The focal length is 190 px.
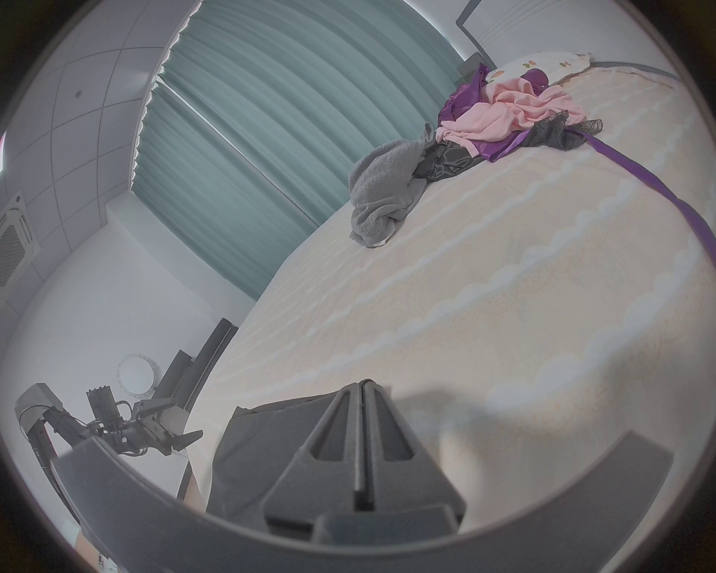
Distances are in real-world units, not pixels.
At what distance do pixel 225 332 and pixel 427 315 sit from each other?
2.65 m

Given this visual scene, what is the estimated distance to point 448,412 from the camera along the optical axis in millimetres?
92

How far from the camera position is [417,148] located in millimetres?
304

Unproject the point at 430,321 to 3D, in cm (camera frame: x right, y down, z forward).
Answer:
(5.8, 2.8, 14.6)

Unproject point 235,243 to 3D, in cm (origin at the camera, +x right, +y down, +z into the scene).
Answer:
(-137.8, -48.5, 194.5)

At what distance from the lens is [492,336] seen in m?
0.10

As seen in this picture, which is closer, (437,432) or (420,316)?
(437,432)

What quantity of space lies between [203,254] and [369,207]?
275.5 centimetres

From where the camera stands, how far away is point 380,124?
1.09m

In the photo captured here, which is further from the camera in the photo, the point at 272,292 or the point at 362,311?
the point at 272,292

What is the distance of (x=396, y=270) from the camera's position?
0.23 metres

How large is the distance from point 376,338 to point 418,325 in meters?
0.04

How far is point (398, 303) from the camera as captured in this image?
0.621 ft

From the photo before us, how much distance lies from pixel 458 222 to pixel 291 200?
1670 millimetres

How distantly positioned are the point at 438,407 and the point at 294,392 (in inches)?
7.14

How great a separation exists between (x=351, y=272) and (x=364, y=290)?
0.08 m

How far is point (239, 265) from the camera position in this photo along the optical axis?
2166mm

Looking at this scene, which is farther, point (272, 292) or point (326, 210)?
point (326, 210)

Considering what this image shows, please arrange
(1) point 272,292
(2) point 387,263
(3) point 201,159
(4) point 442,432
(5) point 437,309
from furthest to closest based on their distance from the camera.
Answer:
(3) point 201,159
(1) point 272,292
(2) point 387,263
(5) point 437,309
(4) point 442,432

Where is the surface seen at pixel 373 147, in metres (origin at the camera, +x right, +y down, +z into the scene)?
(0.112, -0.997, 1.200)

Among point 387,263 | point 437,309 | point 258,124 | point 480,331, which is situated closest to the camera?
point 480,331

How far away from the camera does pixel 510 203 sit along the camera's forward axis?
0.15 meters

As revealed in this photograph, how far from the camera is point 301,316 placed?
1.216 feet
